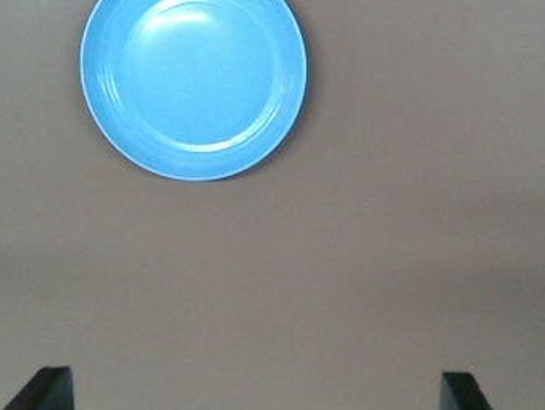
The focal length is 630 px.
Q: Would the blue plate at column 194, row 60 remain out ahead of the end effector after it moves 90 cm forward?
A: No.
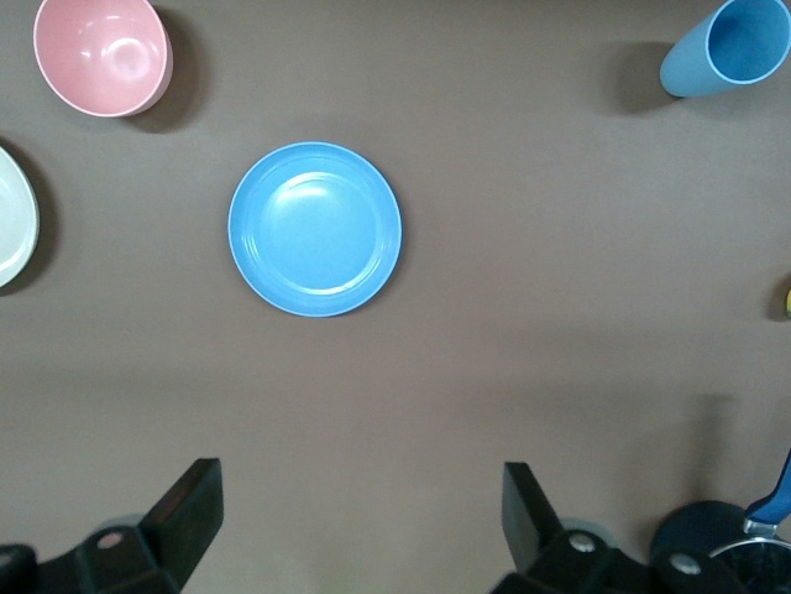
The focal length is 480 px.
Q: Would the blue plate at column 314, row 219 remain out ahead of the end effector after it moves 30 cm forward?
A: Yes.
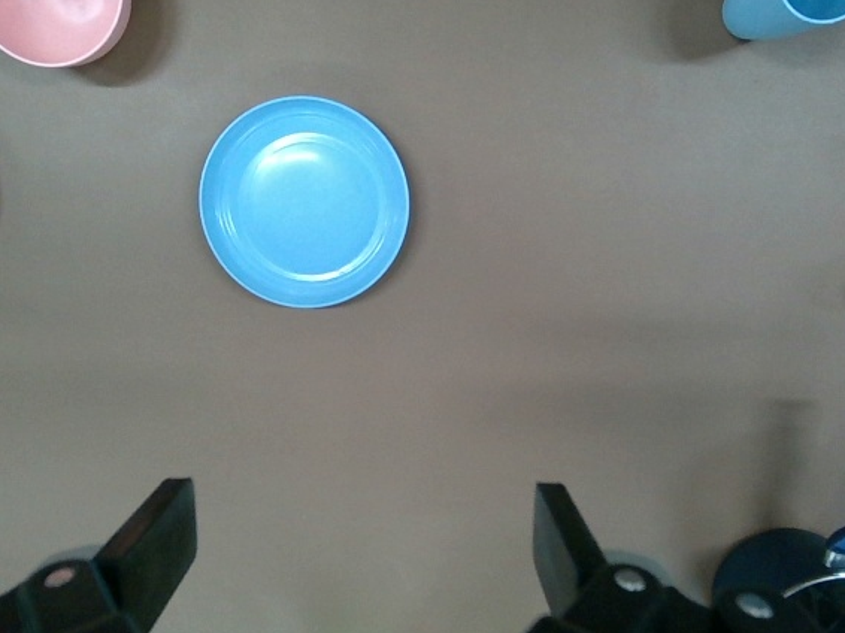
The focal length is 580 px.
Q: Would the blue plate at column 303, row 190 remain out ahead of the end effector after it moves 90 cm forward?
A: No.
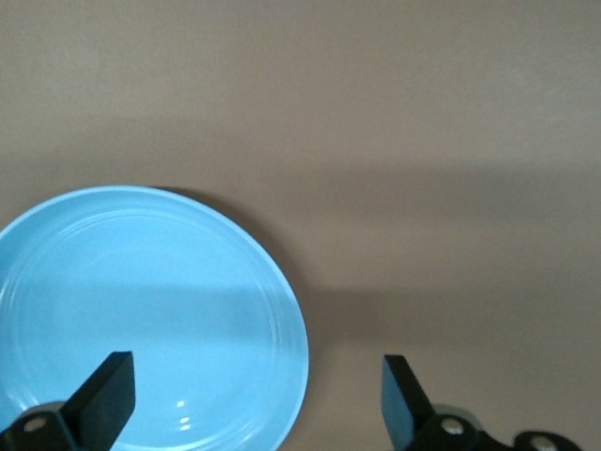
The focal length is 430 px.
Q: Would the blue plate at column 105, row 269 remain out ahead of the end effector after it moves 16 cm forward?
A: No.
